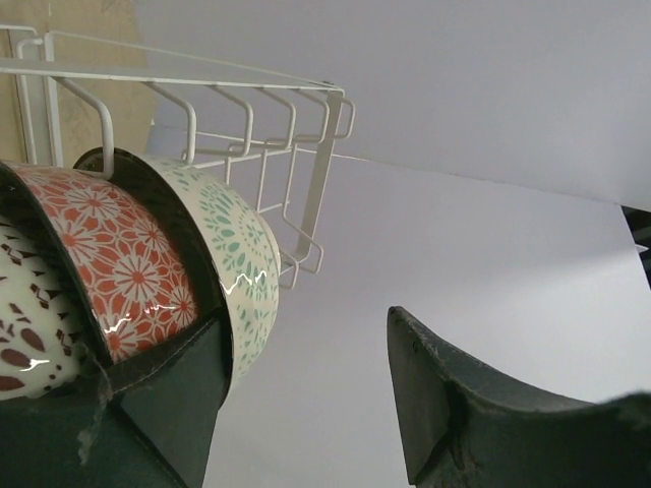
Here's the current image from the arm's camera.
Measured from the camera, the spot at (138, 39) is 456 mm away.
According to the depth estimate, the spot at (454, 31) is 448 mm from the camera.
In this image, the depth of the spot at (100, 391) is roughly 71 mm.
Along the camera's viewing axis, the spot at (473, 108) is 566 mm out.
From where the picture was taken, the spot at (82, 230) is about 103 mm away.
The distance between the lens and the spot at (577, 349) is 676 mm.
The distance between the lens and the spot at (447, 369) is 86 mm.
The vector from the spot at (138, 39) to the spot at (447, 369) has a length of 521 mm.
